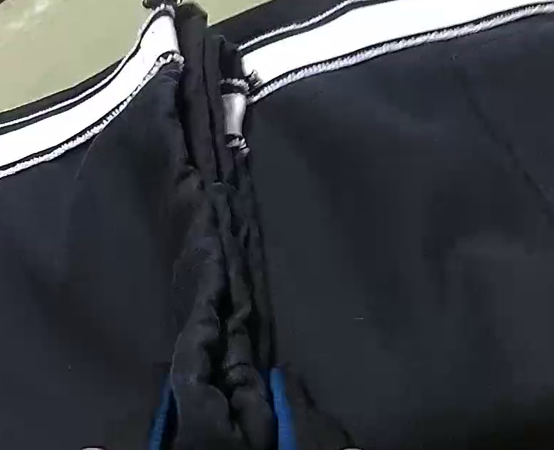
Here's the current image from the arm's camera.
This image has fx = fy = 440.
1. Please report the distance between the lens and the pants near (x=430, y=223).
The camera depth at the pants near (x=430, y=223) is 13 cm.
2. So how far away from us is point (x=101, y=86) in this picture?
Point (x=101, y=86) appears at a camera distance of 20 cm.
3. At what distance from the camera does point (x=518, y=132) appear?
Along the camera's viewing axis, point (x=518, y=132) is 14 cm out.
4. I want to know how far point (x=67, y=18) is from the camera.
Looking through the camera, point (x=67, y=18) is about 38 cm away.
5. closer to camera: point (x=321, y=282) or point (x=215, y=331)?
Of point (x=321, y=282) and point (x=215, y=331), the lower depth value goes to point (x=215, y=331).
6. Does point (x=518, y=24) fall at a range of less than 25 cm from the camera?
yes
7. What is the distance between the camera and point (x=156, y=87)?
From the lens, point (x=156, y=87) is about 15 cm away.
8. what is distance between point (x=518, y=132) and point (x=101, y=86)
Measured point to point, point (x=518, y=132) and point (x=101, y=86) are 18 cm apart.
